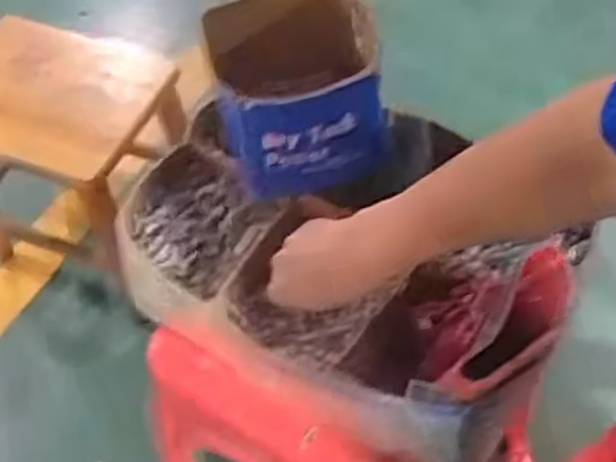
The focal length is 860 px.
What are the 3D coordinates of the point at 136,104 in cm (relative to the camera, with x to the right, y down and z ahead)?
(-24.4, -18.0, 123.0)

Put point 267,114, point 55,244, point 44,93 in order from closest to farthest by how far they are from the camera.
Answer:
point 267,114 < point 44,93 < point 55,244

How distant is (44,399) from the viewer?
1.309 meters

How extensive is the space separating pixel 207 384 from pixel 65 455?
0.568 m

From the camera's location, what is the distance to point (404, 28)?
80.99 inches

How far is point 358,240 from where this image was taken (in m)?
0.599

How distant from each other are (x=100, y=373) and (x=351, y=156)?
0.749 meters

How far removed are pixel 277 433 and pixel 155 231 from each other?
0.698 feet

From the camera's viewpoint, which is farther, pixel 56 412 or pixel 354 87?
pixel 56 412

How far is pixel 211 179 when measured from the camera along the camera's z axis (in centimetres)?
80.7

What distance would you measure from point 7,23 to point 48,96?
158 mm

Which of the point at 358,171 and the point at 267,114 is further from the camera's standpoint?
the point at 358,171

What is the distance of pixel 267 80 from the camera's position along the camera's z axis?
82.8 cm

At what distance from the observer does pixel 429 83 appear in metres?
2.110

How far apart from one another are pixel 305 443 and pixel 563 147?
0.394 metres

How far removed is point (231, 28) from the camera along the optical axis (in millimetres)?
769

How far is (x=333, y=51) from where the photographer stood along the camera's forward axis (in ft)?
2.687

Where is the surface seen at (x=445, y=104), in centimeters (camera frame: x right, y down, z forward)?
(33.9, -31.2, 213.2)

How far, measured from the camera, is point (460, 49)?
6.938 ft

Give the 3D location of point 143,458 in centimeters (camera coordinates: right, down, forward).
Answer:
(-24.5, 33.9, 128.0)

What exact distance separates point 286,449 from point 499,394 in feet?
0.688

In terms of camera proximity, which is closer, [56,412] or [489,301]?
[489,301]

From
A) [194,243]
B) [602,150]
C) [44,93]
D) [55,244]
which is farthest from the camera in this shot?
[55,244]
